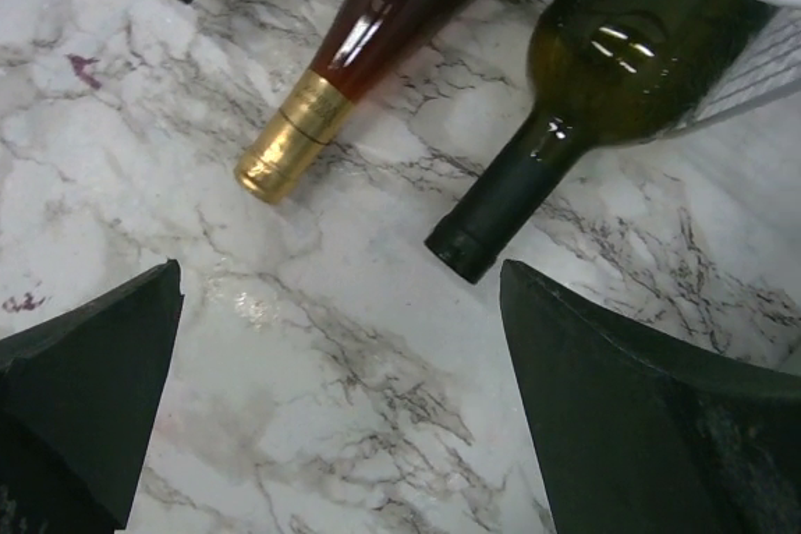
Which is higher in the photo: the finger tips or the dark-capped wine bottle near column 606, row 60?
The dark-capped wine bottle near column 606, row 60.
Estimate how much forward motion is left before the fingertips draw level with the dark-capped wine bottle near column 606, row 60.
3.8in.
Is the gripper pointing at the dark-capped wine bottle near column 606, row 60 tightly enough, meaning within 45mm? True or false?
False.
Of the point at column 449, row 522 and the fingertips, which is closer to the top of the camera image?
The fingertips.
